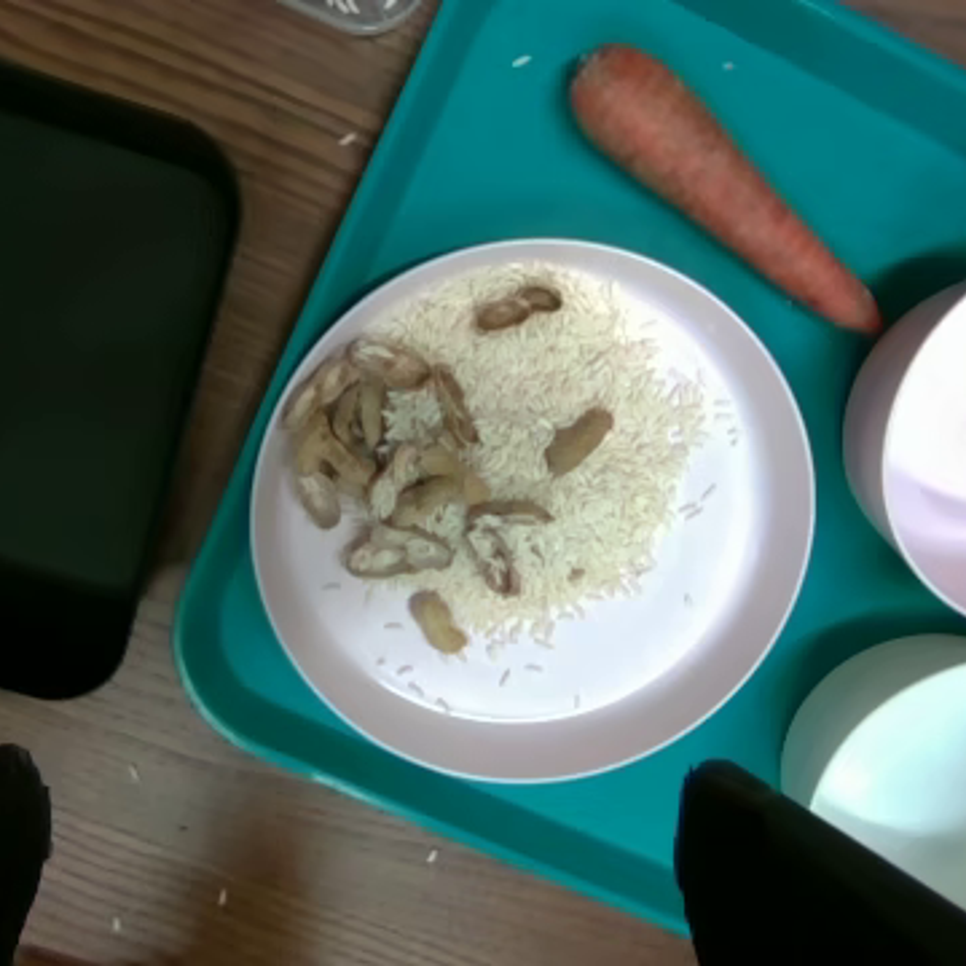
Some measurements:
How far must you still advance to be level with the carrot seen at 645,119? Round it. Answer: approx. 8 in
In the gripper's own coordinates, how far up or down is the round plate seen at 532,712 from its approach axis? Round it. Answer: down 6 in
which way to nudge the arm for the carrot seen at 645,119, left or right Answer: right
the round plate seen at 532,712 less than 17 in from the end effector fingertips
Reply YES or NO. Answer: YES
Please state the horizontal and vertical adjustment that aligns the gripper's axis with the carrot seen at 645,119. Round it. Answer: right 3 in, up 2 in
